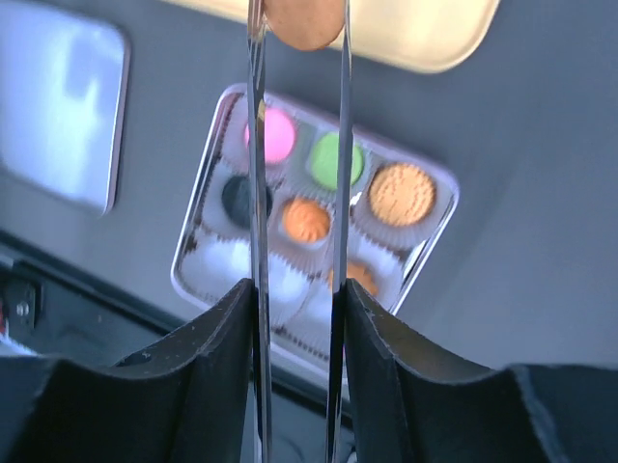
Which gripper side, right or left, should face the round orange cookie at (402, 192) for a sideways push, as the camera sees it? -> Right.
If the arm swaps the places of the round orange cookie at (402, 192) and the irregular orange cookie at (305, 219), which way does the round orange cookie at (402, 192) travel in the image, left or right? -> Left.
